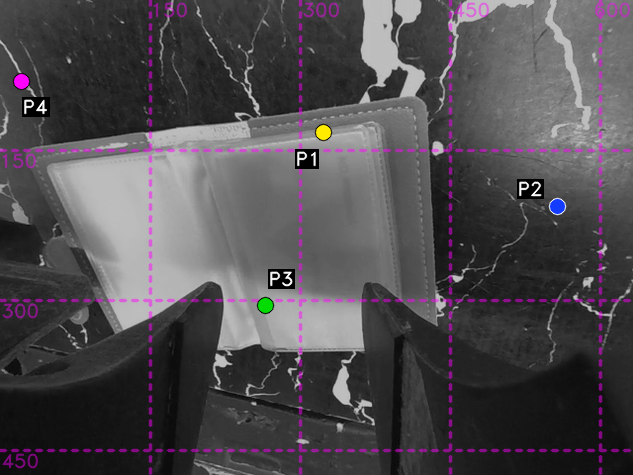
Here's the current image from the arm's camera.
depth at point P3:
18 cm
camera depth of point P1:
15 cm
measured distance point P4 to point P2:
20 cm
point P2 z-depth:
14 cm
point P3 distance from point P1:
8 cm
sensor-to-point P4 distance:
16 cm
